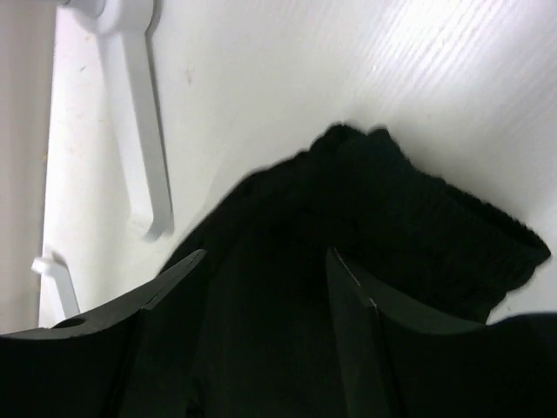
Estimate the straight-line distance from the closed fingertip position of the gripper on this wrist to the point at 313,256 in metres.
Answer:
0.046

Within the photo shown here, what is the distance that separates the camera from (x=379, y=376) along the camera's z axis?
7.2 centimetres

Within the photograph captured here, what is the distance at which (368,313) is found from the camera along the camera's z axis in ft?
0.265

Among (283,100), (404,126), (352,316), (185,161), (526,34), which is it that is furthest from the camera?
(185,161)

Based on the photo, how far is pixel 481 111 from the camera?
16.6 centimetres

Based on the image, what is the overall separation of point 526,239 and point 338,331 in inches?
3.91

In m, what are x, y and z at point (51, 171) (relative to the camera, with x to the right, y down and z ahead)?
(-0.249, -0.044, 0.371)

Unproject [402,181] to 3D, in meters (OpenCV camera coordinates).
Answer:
(0.056, -0.014, 0.158)

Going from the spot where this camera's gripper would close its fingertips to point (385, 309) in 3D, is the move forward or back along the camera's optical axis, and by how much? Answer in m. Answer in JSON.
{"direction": "back", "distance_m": 0.068}

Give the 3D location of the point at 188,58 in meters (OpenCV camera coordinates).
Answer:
(-0.063, -0.105, 0.234)

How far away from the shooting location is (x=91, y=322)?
0.074m

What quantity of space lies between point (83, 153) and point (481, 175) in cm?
33.6

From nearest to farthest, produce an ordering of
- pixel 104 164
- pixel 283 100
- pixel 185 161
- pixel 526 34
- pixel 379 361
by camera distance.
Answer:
pixel 379 361, pixel 526 34, pixel 283 100, pixel 185 161, pixel 104 164

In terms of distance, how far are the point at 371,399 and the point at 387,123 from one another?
0.147m

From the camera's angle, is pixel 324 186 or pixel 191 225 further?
pixel 191 225

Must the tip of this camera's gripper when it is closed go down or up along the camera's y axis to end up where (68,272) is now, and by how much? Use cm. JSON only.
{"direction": "down", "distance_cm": 5.9}

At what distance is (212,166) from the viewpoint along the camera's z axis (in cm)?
25.9

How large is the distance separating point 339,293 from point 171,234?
227mm

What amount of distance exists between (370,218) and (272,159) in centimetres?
8.9

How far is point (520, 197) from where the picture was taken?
17.2 centimetres

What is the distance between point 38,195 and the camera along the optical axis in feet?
1.350

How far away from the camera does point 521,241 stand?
0.151 m

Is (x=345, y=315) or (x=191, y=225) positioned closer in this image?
(x=345, y=315)

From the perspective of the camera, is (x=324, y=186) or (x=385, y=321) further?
(x=324, y=186)

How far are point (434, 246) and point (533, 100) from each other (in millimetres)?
80

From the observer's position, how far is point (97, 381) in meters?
0.059

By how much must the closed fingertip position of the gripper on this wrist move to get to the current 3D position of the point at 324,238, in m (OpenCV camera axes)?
(0.029, -0.005, 0.035)
